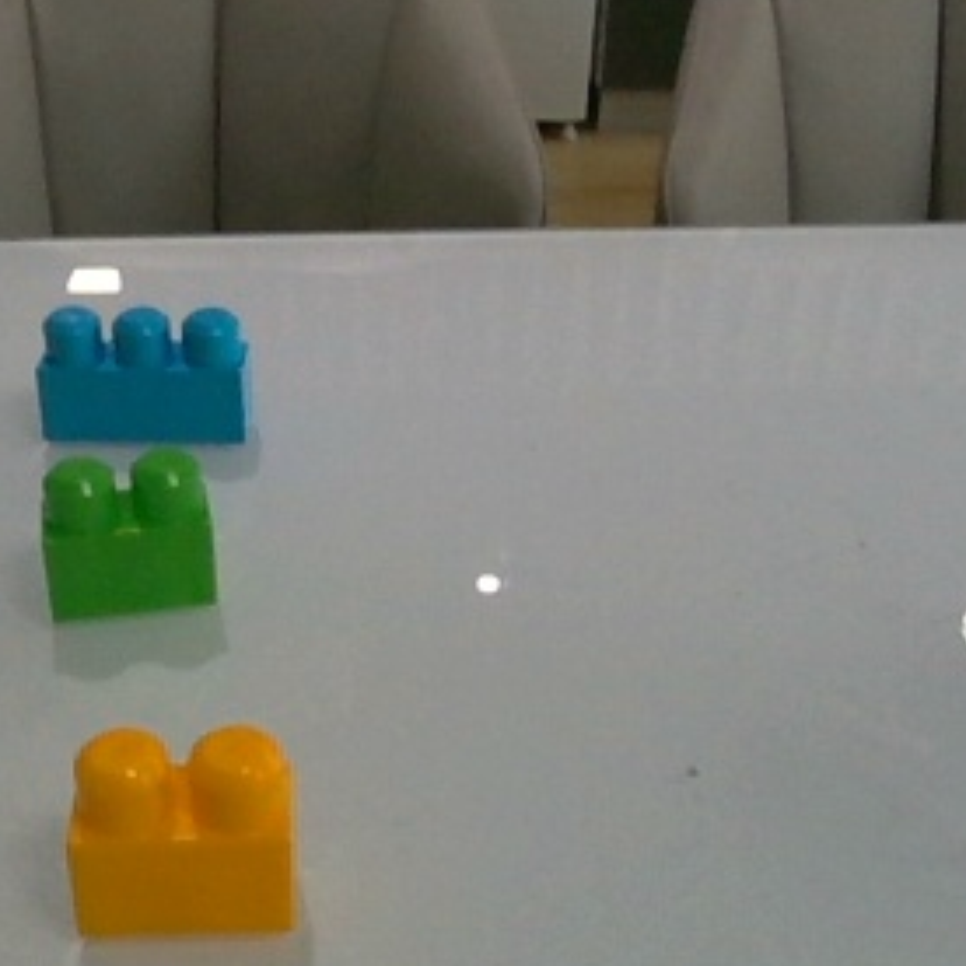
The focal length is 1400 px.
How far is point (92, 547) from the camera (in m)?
0.515
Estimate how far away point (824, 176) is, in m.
1.041
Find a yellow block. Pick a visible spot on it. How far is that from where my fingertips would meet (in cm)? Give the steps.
Where the fingertips would meet: at (428, 738), depth ~ 10.2 cm
Yellow block: at (183, 838), depth ~ 38.2 cm
Ahead = object depth - fingertip depth = 38.2 - 10.2 = 28.0 cm
Right of the fingertips ~ -4.2 cm
Down from the fingertips ~ 8.6 cm
Straight-line distance = sqrt(ahead**2 + right**2 + down**2) = sqrt(28.0**2 + (-4.2)**2 + 8.6**2) = 29.6 cm
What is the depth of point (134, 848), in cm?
38.2
